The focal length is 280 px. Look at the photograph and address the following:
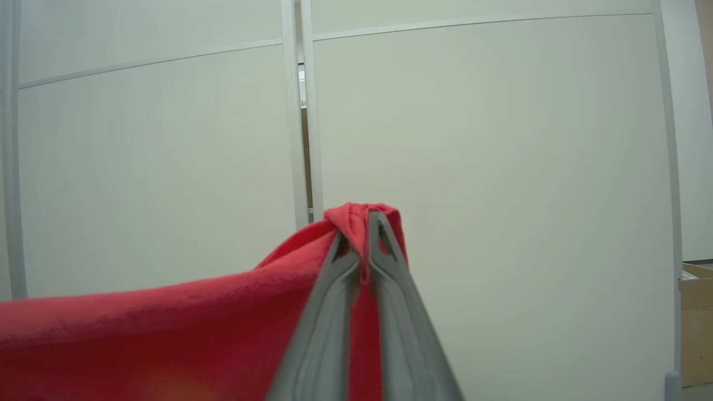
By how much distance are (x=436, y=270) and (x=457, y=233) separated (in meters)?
0.116

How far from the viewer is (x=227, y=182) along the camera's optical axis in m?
0.803

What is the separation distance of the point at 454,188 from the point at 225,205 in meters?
0.652

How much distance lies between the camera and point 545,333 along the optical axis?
28.24 inches

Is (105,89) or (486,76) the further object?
(105,89)

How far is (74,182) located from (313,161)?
780 millimetres

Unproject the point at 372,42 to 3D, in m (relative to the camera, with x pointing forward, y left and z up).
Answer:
(0.765, -0.046, 0.435)

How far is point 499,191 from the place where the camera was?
2.410ft

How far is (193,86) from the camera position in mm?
801

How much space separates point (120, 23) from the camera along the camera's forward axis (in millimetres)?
816

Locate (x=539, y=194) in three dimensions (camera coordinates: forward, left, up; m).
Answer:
(0.724, -0.484, 0.010)

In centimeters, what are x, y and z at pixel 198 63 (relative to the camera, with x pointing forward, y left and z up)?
(79.8, 46.6, 39.8)

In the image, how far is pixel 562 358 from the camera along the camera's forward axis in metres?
0.711

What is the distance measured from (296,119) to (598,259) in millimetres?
896

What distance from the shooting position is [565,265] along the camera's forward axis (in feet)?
2.348

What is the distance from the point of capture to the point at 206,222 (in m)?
0.812

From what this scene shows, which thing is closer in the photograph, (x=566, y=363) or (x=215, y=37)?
(x=566, y=363)

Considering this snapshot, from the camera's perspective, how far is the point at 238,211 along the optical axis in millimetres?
803

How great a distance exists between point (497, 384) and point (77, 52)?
160.1 cm

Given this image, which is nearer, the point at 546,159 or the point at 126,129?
the point at 546,159

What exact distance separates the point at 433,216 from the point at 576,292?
42.4cm
